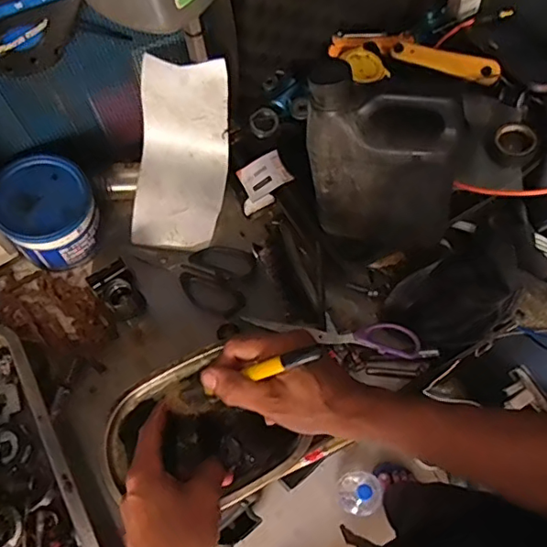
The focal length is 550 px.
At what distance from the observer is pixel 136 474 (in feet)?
1.397

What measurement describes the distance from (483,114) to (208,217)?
1.147ft

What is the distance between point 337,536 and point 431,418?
1.023 metres

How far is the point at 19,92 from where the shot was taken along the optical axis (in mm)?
562

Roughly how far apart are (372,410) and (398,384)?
17.0cm

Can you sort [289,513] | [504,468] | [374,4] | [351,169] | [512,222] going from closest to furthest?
[504,468] → [351,169] → [512,222] → [374,4] → [289,513]

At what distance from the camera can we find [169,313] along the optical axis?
2.130ft

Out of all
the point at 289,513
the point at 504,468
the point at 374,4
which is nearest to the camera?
the point at 504,468

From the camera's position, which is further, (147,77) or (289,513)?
(289,513)

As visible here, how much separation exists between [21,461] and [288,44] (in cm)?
54.2

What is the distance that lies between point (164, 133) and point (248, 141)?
0.108 meters

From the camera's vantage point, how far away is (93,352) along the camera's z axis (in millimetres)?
617

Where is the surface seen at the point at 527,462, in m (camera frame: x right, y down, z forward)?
(0.184, 0.137, 0.388)

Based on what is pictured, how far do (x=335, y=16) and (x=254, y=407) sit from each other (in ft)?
1.559

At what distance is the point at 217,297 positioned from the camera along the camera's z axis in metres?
0.642

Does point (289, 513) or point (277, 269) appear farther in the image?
point (289, 513)

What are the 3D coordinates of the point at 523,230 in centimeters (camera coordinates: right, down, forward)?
(27.2, -4.7, 59.0)

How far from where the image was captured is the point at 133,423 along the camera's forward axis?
0.579 m

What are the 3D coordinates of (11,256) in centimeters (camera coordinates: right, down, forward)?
(-30.7, -2.0, 65.2)

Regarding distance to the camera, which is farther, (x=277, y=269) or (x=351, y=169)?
(x=277, y=269)

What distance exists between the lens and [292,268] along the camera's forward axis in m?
0.641

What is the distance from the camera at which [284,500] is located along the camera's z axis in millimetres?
1309

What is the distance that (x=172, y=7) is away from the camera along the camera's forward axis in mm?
234
